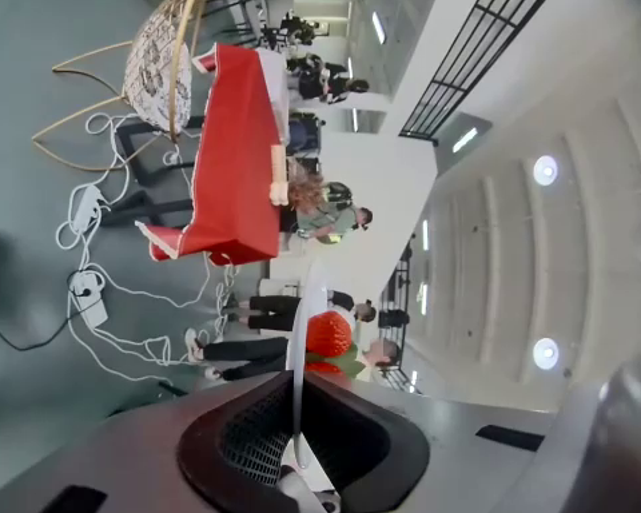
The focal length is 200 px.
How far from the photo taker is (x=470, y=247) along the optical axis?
4.84 m

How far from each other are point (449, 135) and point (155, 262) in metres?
5.63

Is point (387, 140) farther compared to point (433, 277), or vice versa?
point (433, 277)

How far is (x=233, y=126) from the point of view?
47.7 centimetres

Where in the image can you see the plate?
(295, 348)

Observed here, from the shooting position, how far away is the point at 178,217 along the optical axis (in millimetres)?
1037

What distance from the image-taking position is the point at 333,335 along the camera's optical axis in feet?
0.39

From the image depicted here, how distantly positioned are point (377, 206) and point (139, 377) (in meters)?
3.98

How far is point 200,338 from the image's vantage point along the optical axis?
53.20 inches

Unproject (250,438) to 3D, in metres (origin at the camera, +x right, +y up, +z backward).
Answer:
(-0.026, -0.073, -0.059)

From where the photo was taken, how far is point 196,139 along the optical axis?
1.23 m

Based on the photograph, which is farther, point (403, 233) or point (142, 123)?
point (403, 233)

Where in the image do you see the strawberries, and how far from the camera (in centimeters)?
(329, 333), 12.0 centimeters

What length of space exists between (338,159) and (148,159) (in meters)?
3.48

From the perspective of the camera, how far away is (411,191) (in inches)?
152.68

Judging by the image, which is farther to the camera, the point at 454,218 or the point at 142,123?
the point at 454,218

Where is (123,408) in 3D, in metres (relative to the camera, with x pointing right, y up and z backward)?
(-0.907, -0.709, -0.523)

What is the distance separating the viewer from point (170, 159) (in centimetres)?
99.4

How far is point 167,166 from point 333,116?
4058 mm
